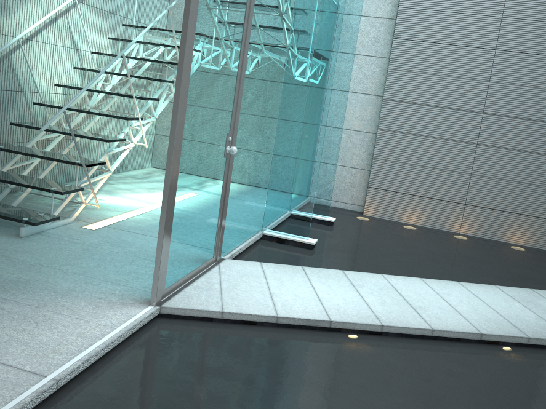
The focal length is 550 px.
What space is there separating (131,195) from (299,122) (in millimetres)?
1753

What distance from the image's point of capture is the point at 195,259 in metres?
3.03

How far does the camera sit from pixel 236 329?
2627 millimetres

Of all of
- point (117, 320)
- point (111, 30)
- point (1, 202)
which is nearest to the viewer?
point (117, 320)

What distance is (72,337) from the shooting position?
7.24 feet

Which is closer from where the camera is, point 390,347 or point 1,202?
point 390,347

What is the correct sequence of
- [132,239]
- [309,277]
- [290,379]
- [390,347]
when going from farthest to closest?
1. [132,239]
2. [309,277]
3. [390,347]
4. [290,379]

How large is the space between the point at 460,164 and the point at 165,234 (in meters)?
3.83

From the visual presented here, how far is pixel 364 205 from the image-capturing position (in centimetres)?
584

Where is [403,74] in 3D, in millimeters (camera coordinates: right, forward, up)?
(1329, 5484, 1329)

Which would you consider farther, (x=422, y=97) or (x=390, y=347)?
(x=422, y=97)

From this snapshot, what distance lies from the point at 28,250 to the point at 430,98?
4.01 metres

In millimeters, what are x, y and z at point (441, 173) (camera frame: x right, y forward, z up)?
(1714, 5541, 315)

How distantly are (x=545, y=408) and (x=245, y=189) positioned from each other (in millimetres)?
2136

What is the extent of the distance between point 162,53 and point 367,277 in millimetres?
4030

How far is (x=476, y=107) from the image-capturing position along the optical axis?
5.36 meters

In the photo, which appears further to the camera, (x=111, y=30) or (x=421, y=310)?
(x=111, y=30)

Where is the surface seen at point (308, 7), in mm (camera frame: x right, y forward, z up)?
(260, 3965, 1462)

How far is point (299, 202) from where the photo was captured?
4.21 m

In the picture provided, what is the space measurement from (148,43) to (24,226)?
2277 millimetres

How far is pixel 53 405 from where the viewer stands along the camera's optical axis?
1.86 m

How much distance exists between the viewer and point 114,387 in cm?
202

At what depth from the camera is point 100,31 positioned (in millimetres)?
5045
